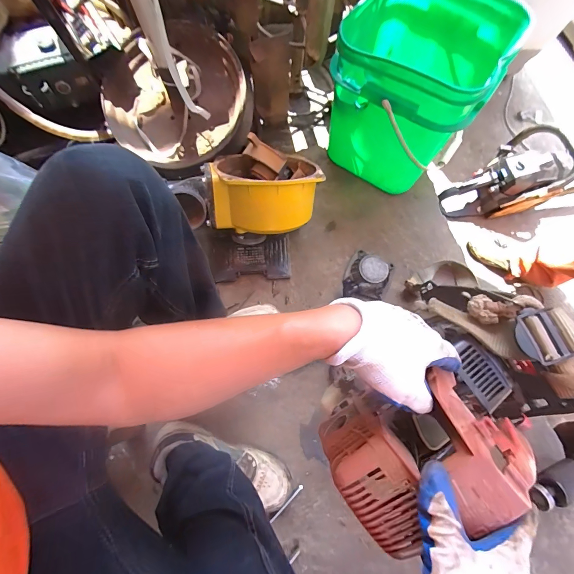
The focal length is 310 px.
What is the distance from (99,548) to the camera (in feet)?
1.06

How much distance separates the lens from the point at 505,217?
969 mm

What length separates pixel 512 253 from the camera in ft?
2.90

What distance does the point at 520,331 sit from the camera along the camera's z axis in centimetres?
33.9

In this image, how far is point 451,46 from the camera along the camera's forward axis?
69.1cm

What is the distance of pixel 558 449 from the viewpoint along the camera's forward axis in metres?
0.66

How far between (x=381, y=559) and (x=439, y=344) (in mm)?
617

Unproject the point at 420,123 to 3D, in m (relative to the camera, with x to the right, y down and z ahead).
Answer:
(0.268, -0.329, 0.597)

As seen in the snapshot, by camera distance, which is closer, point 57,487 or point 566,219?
point 57,487

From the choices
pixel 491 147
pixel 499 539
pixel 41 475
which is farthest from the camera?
pixel 491 147

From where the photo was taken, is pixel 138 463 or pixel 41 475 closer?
pixel 41 475

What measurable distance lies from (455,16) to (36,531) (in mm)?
1085

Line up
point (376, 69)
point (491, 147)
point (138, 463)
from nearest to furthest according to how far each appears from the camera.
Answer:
point (376, 69) → point (138, 463) → point (491, 147)

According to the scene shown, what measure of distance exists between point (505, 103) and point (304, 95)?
31.87 inches

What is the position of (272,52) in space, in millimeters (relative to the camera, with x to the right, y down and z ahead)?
(-31, -534, 679)

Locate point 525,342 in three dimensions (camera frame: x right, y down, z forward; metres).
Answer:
(0.263, 0.060, 0.335)

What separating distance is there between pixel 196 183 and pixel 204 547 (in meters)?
0.60

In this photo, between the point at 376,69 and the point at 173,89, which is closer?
the point at 376,69

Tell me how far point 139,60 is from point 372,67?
531 millimetres

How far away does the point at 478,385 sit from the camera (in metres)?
0.37

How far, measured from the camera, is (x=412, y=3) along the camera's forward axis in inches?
25.43

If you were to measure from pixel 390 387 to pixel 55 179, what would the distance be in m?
0.35

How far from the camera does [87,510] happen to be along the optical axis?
0.34m
